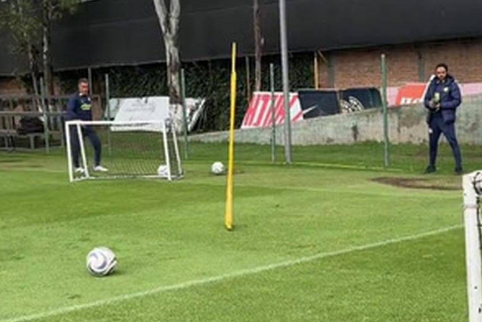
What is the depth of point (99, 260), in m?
7.547
